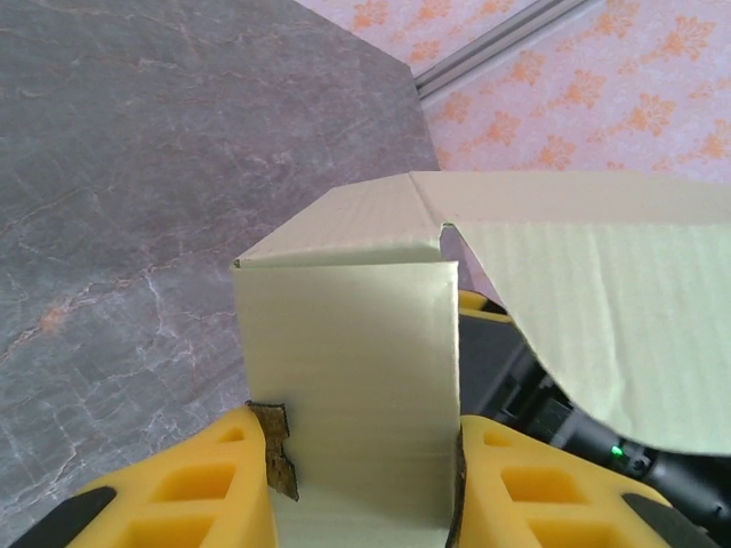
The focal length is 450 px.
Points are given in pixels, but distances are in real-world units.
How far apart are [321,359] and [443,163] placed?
29.34 inches

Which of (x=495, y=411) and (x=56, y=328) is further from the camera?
(x=56, y=328)

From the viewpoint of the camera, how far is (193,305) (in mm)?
323

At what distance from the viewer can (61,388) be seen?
247 mm

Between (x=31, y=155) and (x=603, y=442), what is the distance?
1.163ft

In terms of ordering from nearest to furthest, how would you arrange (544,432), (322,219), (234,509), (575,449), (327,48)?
(234,509) → (322,219) → (544,432) → (575,449) → (327,48)

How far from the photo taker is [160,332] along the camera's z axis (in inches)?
11.76

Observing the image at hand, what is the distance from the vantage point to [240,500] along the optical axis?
6.3 centimetres

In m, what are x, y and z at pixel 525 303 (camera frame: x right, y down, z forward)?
(0.028, 0.005, 0.077)

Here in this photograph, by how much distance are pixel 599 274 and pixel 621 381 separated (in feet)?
0.06

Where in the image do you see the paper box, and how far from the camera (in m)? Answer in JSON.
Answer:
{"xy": [348, 365], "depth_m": 0.079}

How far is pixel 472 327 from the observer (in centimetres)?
19.7

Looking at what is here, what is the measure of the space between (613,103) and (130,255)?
0.63 metres

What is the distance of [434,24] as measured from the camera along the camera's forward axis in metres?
0.65

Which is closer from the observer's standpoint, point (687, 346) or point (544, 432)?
point (687, 346)

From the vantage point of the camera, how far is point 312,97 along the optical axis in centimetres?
50.3

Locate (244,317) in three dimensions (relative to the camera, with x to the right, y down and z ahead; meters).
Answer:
(-0.021, 0.008, 0.080)

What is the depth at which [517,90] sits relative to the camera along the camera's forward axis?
2.273 ft
